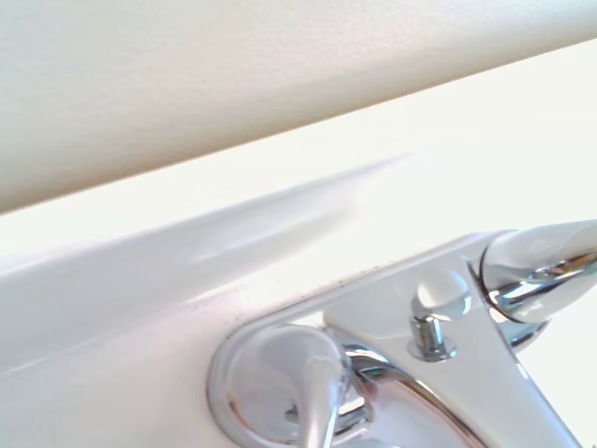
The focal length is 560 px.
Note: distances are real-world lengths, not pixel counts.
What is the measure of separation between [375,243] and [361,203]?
25 mm

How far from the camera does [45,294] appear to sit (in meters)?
0.161

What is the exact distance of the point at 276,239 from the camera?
20.4 cm

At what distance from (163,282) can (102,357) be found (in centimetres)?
3.6

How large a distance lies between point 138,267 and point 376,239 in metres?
0.101

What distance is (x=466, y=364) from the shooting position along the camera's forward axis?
7.48 inches

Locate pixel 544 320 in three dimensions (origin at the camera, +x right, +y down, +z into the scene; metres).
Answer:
(0.093, 0.037, 0.221)

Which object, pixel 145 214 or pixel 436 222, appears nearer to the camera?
pixel 145 214

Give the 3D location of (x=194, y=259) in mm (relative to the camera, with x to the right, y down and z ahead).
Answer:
(-37, 11, 187)

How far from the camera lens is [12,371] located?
0.186 m

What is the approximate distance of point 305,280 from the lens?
223 millimetres

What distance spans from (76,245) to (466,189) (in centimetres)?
16.3

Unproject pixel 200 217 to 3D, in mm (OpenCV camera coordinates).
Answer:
(-31, -3, 164)

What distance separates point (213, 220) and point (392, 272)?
80 millimetres

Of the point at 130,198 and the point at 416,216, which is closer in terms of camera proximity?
the point at 130,198

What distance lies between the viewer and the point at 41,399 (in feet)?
0.615

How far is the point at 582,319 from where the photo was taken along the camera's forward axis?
0.257 meters

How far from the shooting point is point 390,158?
19.0cm

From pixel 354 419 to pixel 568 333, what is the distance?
117 mm

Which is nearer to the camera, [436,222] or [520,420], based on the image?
[520,420]

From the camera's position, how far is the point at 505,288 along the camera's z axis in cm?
21.3
